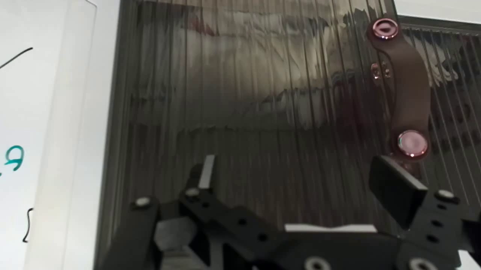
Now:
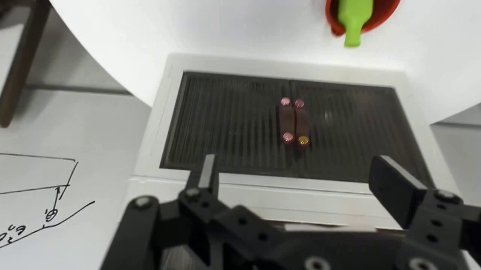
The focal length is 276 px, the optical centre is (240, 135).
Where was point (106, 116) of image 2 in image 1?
out of view
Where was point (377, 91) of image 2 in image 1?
out of view
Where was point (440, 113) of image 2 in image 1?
out of view
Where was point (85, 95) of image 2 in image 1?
out of view
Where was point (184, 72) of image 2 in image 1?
out of view
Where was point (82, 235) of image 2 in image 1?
[25, 89]
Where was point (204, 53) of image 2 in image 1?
out of view
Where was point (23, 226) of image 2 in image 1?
out of view
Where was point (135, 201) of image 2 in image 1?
on the gripper
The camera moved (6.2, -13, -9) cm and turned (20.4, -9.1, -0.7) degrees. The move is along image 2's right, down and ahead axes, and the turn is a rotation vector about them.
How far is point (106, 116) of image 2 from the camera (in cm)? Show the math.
In image 1: out of view, so can't triangulate
Depth ≈ 82.9 cm
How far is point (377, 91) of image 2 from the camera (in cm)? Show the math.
In image 1: out of view, so can't triangulate
Depth ≈ 49.2 cm
